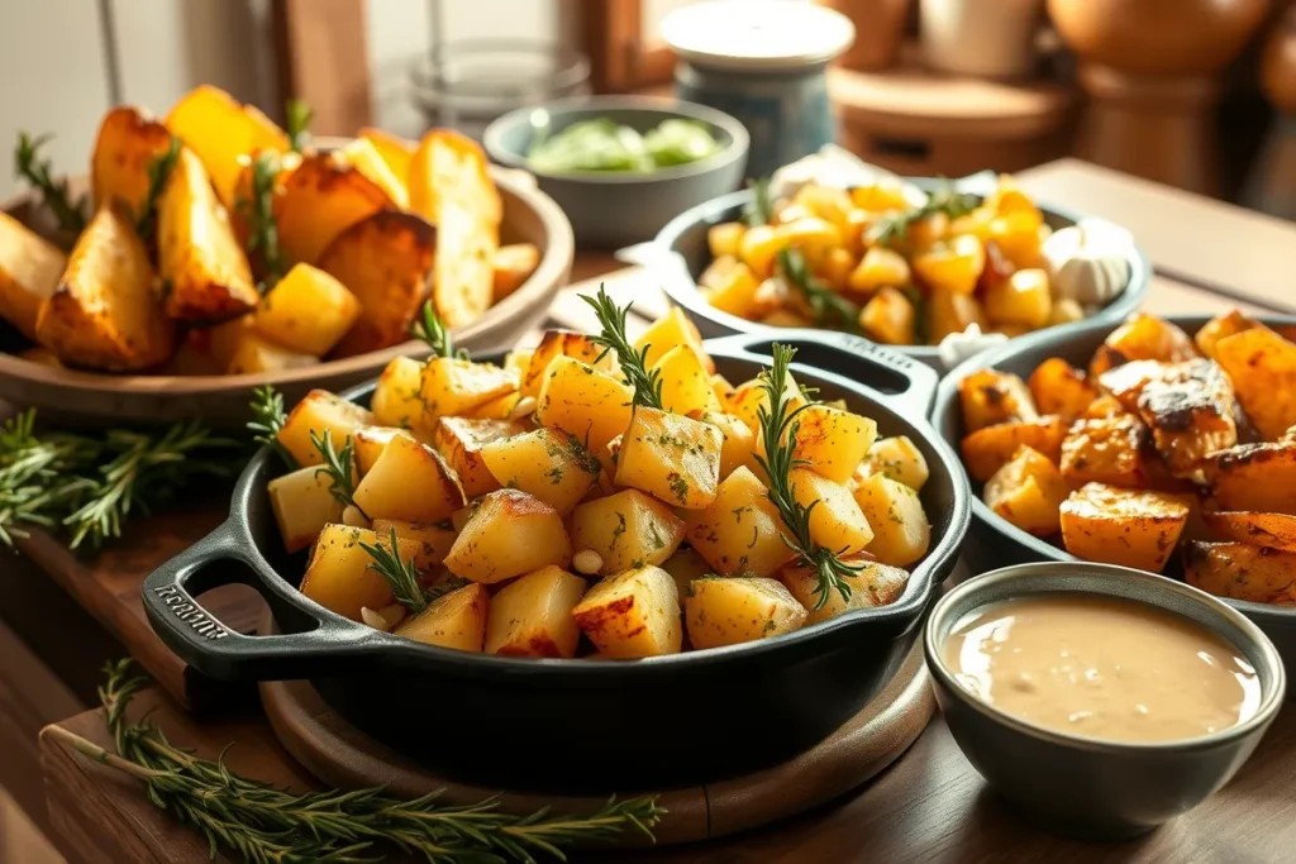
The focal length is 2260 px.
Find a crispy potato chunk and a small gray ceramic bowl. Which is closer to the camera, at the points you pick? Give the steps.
Crispy potato chunk: pixel (1123, 526), depth ~ 81.8 cm
Small gray ceramic bowl: pixel (1090, 763), depth ~ 70.9 cm
Compare the depths: 70.9 < 81.8
Closer to the camera: small gray ceramic bowl
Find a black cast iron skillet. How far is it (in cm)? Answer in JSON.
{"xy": [585, 693], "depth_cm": 71.7}
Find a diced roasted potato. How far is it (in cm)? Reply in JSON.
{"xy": [106, 304], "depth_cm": 93.4}
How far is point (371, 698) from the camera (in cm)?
75.3
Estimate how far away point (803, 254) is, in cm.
108.2
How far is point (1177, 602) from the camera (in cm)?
76.7
